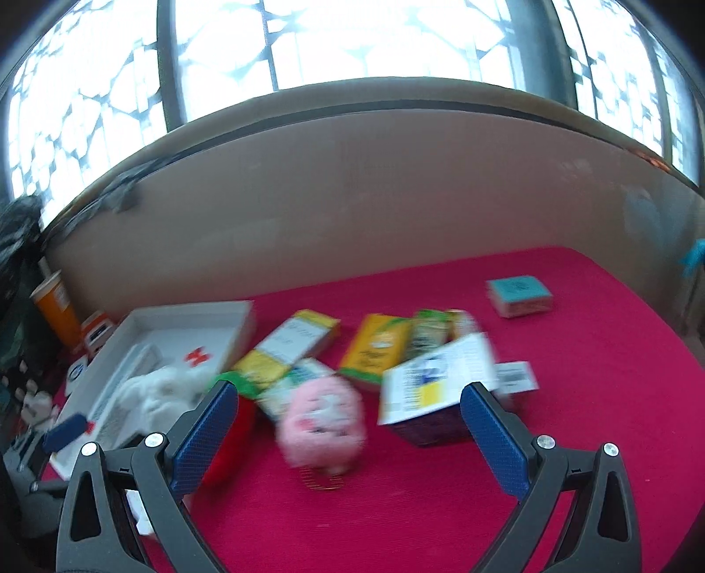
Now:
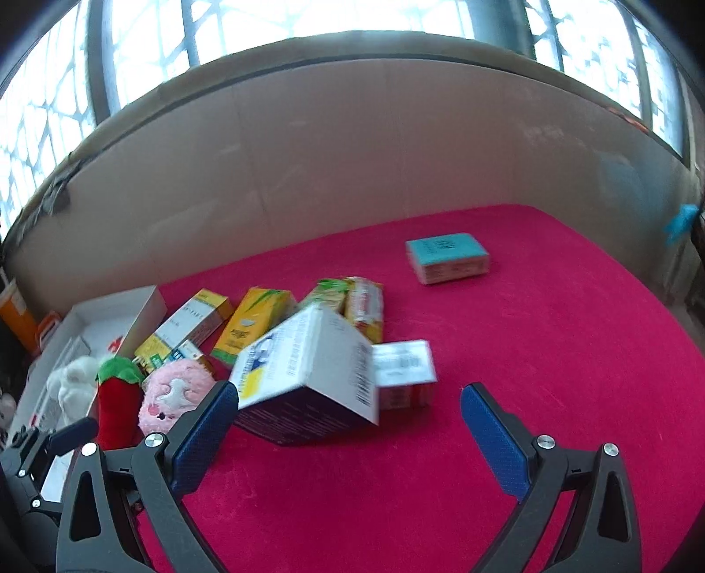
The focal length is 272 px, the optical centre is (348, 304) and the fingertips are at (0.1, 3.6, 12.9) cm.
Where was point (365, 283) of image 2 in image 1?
[467, 315]
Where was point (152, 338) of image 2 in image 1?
[256, 353]
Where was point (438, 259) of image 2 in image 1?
[517, 298]
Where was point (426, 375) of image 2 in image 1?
[531, 385]
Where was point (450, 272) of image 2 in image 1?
[524, 308]
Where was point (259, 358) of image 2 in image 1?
[429, 375]
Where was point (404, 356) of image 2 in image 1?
[513, 372]
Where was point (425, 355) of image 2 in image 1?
[528, 372]
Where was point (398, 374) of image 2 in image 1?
[513, 385]
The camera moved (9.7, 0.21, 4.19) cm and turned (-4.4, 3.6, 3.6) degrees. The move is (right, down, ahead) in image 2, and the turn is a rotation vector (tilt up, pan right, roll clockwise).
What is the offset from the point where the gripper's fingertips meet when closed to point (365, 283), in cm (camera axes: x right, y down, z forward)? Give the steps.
Match in image 1: (467, 315)
Lens distortion: too large to triangulate
Depth by eye ≈ 24.0 cm
Right of the camera = (x - centre x) * depth / focal length = (365 - 348) * 24.0 / 272 = 1.5 cm
Down from the camera = (y - centre y) * depth / focal length = (283 - 304) * 24.0 / 272 = -1.9 cm
From the fingertips = (right, down, depth) - fingertips = (1.5, -1.9, 24.0) - (0.1, 3.6, 12.9) = (1.4, -5.5, 11.1) cm
Would closing now pinch that exact spot? no
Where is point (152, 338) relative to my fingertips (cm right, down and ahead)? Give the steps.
Match in image 1: (256, 353)
Lens distortion: too large to triangulate
Depth by eye ≈ 23.7 cm
Right of the camera ≈ -21.3 cm
Down from the camera ≈ 3.7 cm
From the fingertips = (right, down, depth) - fingertips = (-21.3, 3.7, 23.7) - (0.1, 3.6, 12.9) = (-21.4, 0.1, 10.8) cm
Would closing now pinch that exact spot? no
